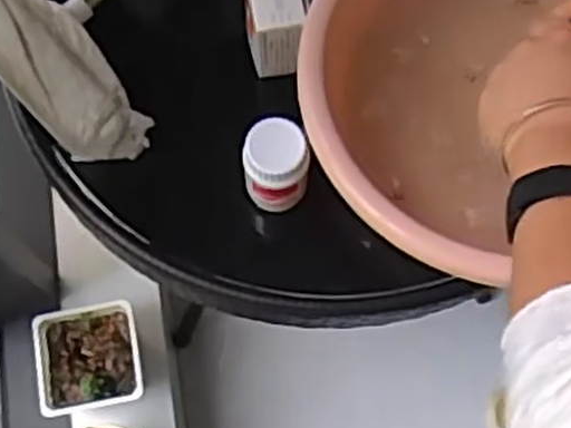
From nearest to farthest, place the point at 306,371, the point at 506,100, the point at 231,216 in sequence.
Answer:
the point at 506,100
the point at 231,216
the point at 306,371

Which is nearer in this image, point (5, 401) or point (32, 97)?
point (32, 97)

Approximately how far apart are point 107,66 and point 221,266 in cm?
27.3

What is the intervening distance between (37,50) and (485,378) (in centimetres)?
82.2

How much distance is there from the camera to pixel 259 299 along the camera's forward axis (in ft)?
2.180

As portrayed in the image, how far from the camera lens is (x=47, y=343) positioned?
1.050 metres

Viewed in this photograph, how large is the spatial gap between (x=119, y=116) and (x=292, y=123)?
13.7 centimetres

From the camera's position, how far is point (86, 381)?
1.025 meters

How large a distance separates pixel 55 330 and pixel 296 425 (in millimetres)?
365

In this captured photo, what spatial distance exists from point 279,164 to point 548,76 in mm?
190

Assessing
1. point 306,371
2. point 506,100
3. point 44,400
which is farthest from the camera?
point 306,371

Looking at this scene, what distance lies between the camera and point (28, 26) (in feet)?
2.119

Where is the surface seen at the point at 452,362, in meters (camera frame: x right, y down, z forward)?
(0.233, 0.207, 1.223)

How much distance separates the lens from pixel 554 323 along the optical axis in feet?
1.155

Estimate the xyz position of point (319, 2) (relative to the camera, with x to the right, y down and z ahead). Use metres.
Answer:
(0.025, -0.154, 0.622)

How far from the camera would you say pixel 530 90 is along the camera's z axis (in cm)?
49.4

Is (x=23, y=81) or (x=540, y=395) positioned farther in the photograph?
(x=23, y=81)

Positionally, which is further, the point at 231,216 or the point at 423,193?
the point at 231,216

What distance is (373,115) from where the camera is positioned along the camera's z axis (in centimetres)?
65.6

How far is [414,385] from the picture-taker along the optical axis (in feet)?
4.014

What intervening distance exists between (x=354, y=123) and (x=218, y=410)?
2.154 ft

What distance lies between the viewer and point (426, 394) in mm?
1225

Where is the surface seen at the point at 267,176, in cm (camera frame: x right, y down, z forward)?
(-1.3, -2.6, 59.9)
